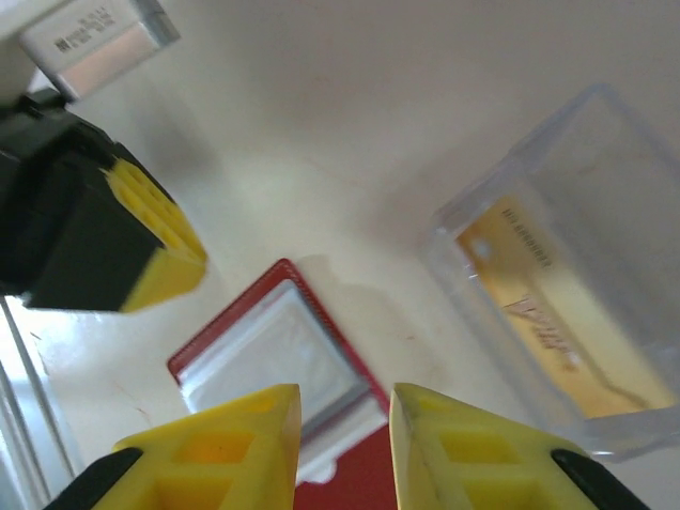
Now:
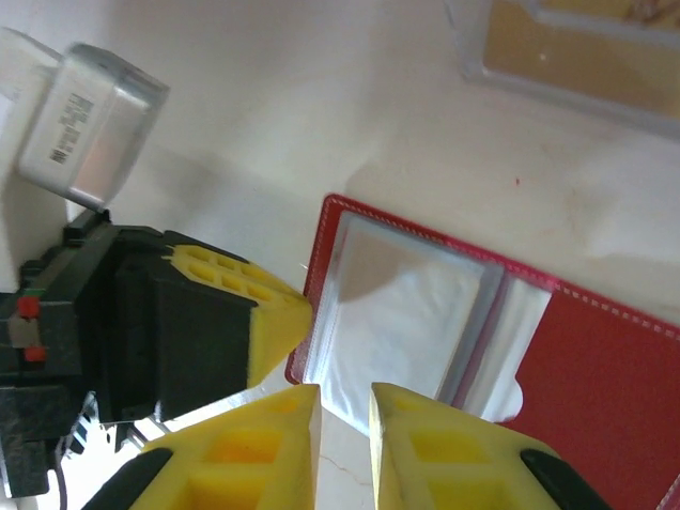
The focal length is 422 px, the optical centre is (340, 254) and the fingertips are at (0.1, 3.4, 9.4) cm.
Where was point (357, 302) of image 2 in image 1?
[259, 347]
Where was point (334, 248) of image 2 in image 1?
[264, 298]
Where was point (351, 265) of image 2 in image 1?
[270, 320]
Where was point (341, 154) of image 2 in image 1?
[309, 235]
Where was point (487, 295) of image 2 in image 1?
[349, 397]
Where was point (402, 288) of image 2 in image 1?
[296, 359]
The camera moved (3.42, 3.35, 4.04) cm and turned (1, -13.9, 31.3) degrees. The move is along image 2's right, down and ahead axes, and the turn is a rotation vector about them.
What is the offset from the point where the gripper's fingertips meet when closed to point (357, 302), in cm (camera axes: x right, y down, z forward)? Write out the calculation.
Match in image 1: (259, 347)
Lens distortion: small
With the camera's turn undone = (259, 347) rotated by (-1, 13.9, -31.3) degrees = (419, 355)
Disparity in x = 419 - 357 = 62 px
Pixels from centre = 419 - 340 = 79 px
Depth = (focal length * move right - pixels from centre * move ahead) / disparity = (422 * 3.42 - 79 * 4.04) / 62 = (1443.24 - 319.16) / 62 = 1124.08 / 62 = 18.1 cm
Right of the camera = (x - centre x) * depth / focal length = (357 - 340) * 18.1 / 422 = 0.7 cm
Down from the camera = (y - centre y) * depth / focal length = (302 - 254) * 18.1 / 422 = 2.1 cm
Offset = (right, down, depth) - fingertips = (0.7, 2.1, 18.1) - (0.1, 3.4, 9.4) = (0.6, -1.3, 8.7) cm
Between the fingers? no
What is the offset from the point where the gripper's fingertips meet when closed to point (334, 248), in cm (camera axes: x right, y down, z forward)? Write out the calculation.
Match in image 1: (264, 298)
Lens distortion: small
With the camera's turn undone = (264, 298) rotated by (-1, 13.9, -31.3) degrees = (398, 310)
Disparity in x = 398 - 334 = 64 px
Pixels from centre = 398 - 340 = 58 px
Depth = (focal length * move right - pixels from centre * move ahead) / disparity = (422 * 3.42 - 58 * 4.04) / 64 = (1443.24 - 234.32) / 64 = 1208.92 / 64 = 18.9 cm
Right of the camera = (x - centre x) * depth / focal length = (334 - 340) * 18.9 / 422 = -0.3 cm
Down from the camera = (y - centre y) * depth / focal length = (248 - 254) * 18.9 / 422 = -0.3 cm
Offset = (right, down, depth) - fingertips = (-0.3, -0.3, 18.9) - (0.1, 3.4, 9.4) = (-0.4, -3.7, 9.5) cm
Between the fingers? no
